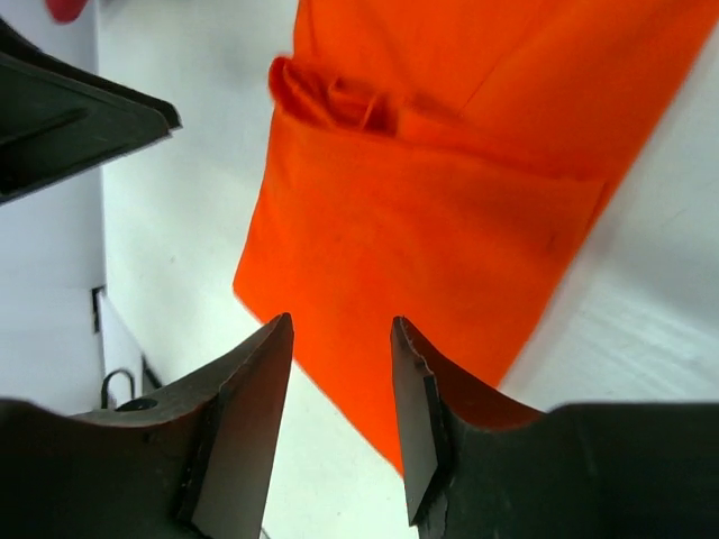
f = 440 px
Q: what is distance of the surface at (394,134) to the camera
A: 24.3 cm
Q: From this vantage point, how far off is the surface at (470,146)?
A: 21.2 cm
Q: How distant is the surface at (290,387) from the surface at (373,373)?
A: 11.8 cm
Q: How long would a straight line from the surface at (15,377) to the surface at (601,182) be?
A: 93.2 cm
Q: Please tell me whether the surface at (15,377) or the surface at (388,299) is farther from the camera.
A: the surface at (15,377)
